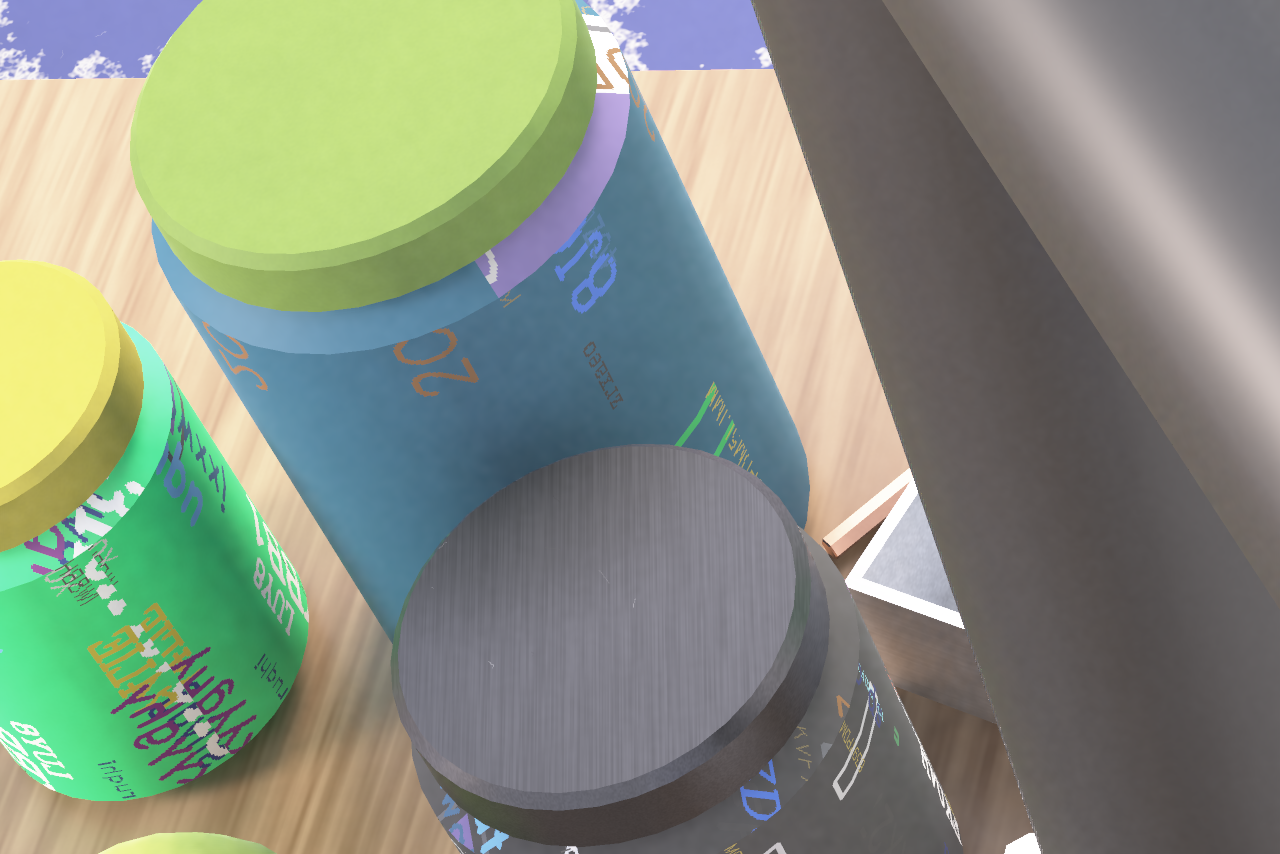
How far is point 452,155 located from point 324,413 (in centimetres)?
5.5

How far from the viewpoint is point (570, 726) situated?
0.681 meters

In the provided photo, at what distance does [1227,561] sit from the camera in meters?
0.502

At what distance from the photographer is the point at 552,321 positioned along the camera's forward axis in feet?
2.365

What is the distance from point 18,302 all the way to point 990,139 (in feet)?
1.376

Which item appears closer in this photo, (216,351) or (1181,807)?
(1181,807)

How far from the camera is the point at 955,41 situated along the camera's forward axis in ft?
1.265

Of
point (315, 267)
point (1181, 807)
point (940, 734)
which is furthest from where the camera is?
point (940, 734)

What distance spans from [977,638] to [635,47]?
58.26 inches

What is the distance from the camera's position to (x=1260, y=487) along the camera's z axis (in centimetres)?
35.5

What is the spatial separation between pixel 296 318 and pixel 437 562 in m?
0.048

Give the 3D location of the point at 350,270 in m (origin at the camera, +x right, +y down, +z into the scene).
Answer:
(-0.048, -0.026, 0.703)

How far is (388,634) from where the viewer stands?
811 mm

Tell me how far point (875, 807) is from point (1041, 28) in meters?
0.346

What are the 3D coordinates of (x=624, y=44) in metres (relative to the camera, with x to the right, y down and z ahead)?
(-0.007, -0.179, 1.995)

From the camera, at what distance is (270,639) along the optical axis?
0.814 metres

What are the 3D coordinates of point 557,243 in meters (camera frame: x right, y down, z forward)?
(-0.014, -0.031, 0.713)

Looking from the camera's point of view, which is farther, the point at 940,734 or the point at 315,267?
the point at 940,734

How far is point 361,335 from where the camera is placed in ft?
2.339

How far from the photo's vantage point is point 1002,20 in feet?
1.240

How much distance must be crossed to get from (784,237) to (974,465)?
0.368 metres

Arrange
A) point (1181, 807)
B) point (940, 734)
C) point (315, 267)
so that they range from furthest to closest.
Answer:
point (940, 734) → point (315, 267) → point (1181, 807)
